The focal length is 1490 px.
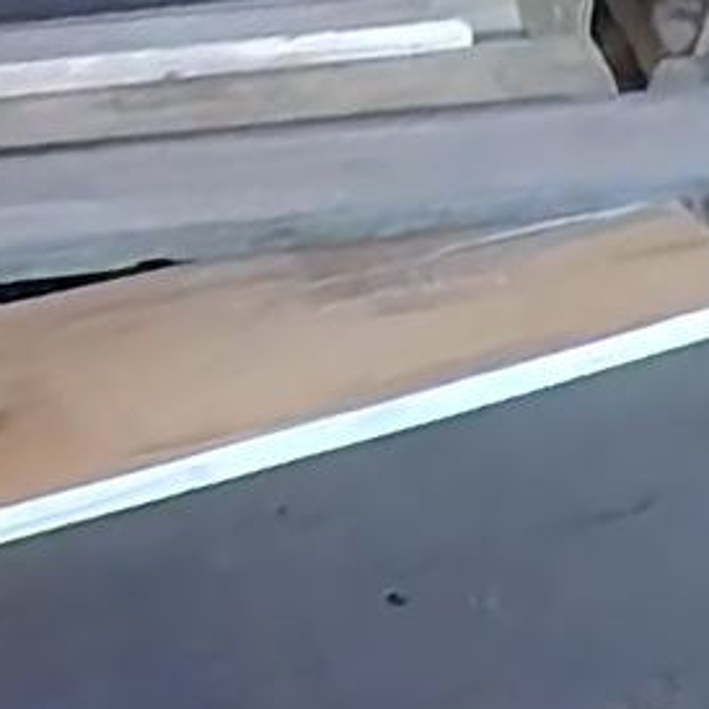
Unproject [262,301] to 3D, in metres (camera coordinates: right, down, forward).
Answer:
(-0.035, -0.020, 0.572)

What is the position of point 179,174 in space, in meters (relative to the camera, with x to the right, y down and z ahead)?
(-0.068, -0.069, 0.590)

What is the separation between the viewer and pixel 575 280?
0.602 metres

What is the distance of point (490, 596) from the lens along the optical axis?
19.34 inches

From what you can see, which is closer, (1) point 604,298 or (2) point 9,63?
(1) point 604,298

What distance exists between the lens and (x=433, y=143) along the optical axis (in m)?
0.626

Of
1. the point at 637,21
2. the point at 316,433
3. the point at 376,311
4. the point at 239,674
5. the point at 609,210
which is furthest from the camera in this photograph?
the point at 637,21

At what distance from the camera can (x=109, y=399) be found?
516 mm

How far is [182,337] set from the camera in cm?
54.7

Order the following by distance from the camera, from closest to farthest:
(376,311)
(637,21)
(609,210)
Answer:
(376,311) < (609,210) < (637,21)

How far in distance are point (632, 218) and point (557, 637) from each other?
0.232 metres

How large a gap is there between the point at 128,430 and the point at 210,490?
0.035 m

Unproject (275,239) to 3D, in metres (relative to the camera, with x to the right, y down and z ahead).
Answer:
(-0.031, -0.045, 0.589)

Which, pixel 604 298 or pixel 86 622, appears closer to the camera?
pixel 86 622

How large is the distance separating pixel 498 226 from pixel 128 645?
259 mm

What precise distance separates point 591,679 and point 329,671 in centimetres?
8.2

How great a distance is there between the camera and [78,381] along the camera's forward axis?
0.520 meters

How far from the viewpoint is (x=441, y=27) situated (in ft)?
2.361

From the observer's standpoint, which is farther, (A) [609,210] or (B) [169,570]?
(A) [609,210]

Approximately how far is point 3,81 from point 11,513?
240 millimetres

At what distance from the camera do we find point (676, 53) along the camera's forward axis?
159.5cm

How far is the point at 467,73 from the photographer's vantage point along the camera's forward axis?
0.702 m

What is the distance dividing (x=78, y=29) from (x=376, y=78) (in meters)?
0.135
